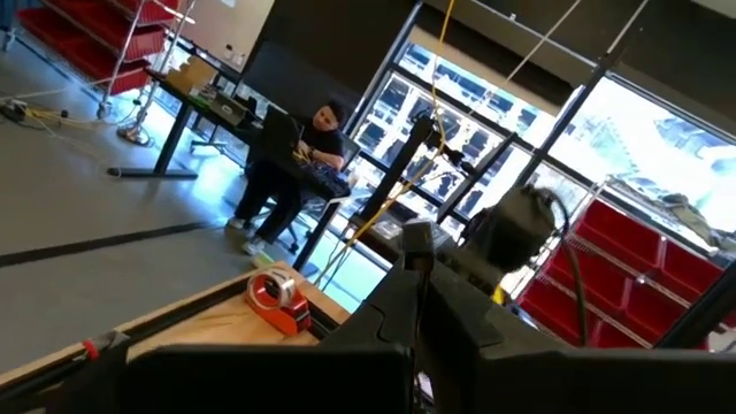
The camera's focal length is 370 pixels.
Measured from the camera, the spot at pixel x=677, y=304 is 2.27m away.
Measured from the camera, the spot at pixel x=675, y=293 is 2.28m away.
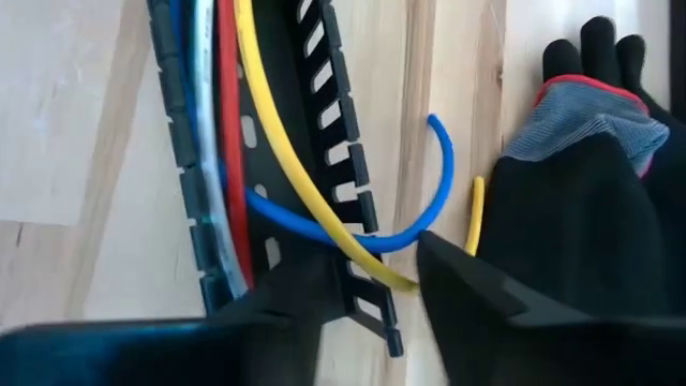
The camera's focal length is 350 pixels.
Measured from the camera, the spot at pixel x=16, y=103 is 0.11m away.
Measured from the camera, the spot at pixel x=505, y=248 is 0.16m away.
